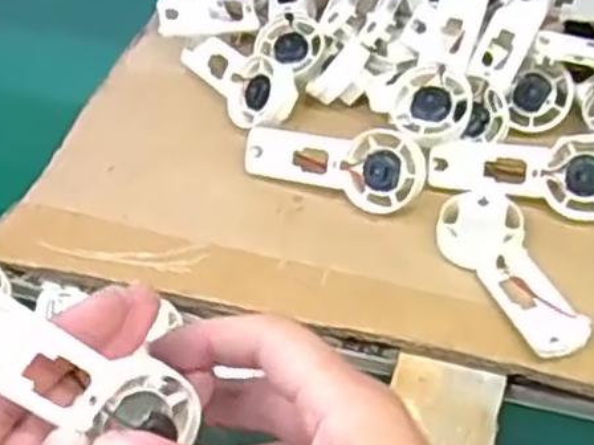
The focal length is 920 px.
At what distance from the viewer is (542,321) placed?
396mm

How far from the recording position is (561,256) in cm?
43.5

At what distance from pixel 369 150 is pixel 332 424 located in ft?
0.692

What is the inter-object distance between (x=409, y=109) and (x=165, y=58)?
168 mm

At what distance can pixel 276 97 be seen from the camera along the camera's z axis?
0.491m

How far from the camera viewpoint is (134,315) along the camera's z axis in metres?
0.295

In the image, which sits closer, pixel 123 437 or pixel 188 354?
pixel 123 437

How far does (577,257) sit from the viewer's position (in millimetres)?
435

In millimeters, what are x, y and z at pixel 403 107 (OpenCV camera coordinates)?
(53, -57, 459)

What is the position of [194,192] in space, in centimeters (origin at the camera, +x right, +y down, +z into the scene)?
(-5.4, -1.6, 48.3)

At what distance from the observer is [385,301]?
420 mm

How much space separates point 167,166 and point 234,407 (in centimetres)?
19.7

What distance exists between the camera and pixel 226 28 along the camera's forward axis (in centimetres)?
53.4

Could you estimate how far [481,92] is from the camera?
0.469m

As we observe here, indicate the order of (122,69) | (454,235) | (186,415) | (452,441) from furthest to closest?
(122,69)
(454,235)
(452,441)
(186,415)

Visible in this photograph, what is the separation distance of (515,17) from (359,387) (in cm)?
26.2

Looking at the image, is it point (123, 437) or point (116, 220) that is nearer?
point (123, 437)

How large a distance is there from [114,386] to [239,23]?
0.994 feet

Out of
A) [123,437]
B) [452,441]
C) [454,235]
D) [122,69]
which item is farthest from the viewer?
[122,69]

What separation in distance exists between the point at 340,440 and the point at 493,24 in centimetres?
27.9

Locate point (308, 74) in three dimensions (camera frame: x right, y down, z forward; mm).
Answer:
(6, -82, 512)

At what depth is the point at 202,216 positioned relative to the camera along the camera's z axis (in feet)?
1.544
